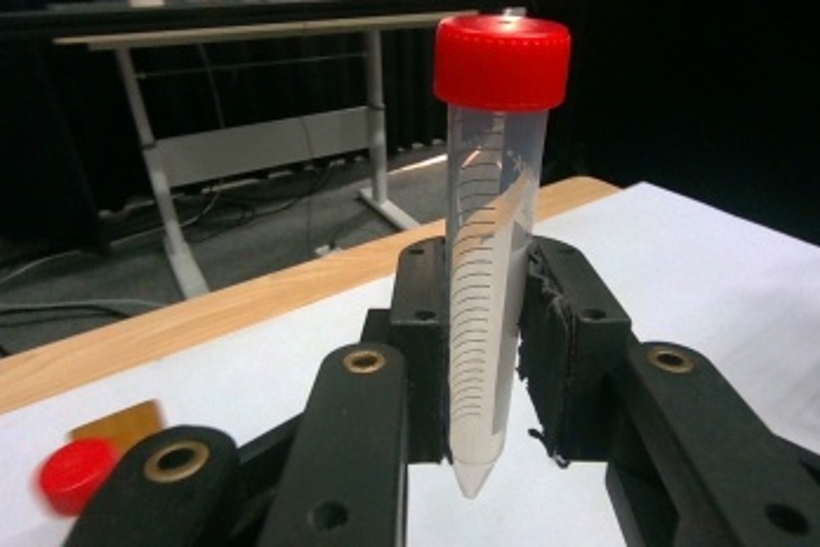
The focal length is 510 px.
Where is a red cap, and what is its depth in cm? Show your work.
Position in the image: (503, 55)
Endpoints: (434, 62), (566, 62)
Size in the image = 566 - 434 = 132 px
Actual size ≈ 1.8 cm
Depth = focal length · actual size / size in the image = 510 · 1.8 / 132 = 7.0 cm
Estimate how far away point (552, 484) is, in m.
0.29
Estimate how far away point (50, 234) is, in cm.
150.0
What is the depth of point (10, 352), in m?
1.29
